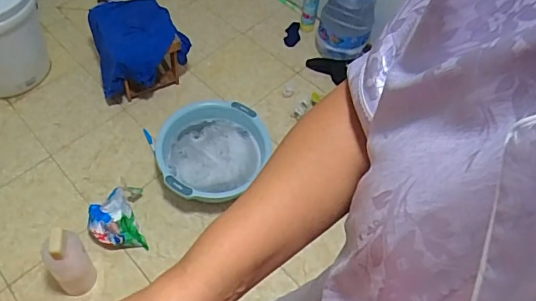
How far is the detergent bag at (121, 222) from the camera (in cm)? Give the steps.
Opposite edges: (118, 187), (145, 249)
Real span ≈ 21.9 cm
Span in pixels = √((145 − 118)² + (249 − 187)²) = 68 px
Focal length ≈ 470 px
Distance = focal length × real span ÷ span in pixels = 470 × 21.9 ÷ 68 = 151.4 cm
